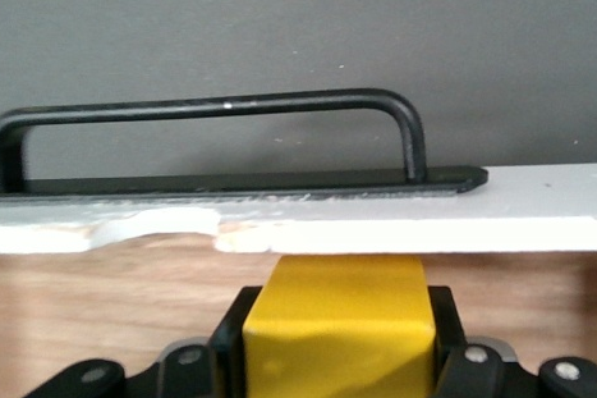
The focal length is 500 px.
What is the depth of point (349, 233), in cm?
13.2
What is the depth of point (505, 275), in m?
0.206
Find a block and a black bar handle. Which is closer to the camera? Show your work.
Block: at (340, 326), depth ≈ 12.4 cm
Black bar handle: at (10, 128), depth ≈ 17.5 cm
Depths: 12.4 < 17.5
Answer: block
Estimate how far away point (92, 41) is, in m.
0.318
